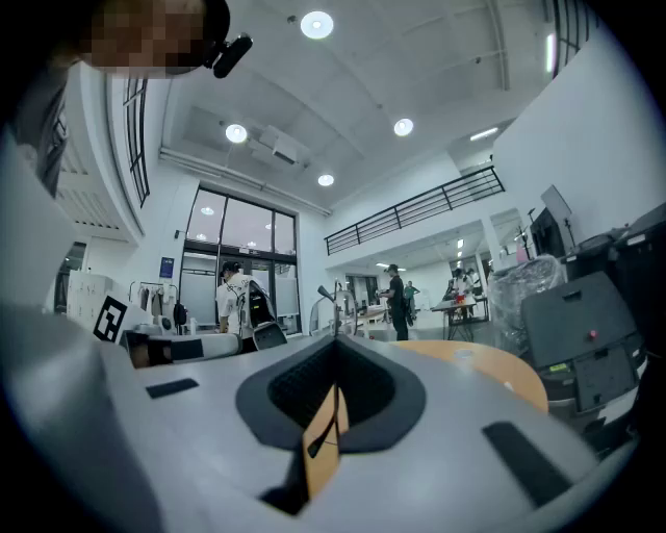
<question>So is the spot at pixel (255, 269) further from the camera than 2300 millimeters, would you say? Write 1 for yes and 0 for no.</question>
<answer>1</answer>
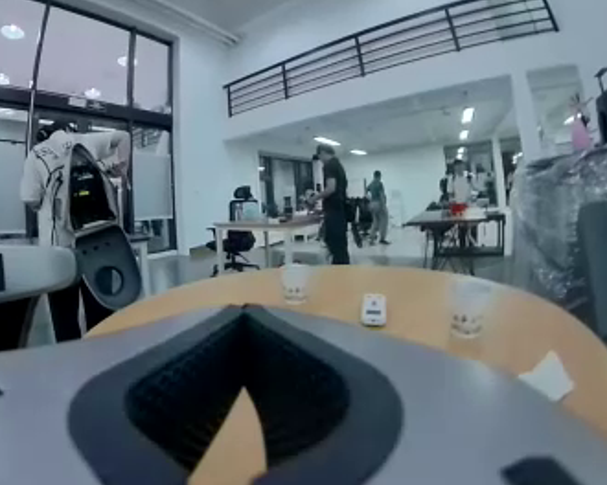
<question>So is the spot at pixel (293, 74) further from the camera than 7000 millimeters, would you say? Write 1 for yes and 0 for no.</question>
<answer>0</answer>
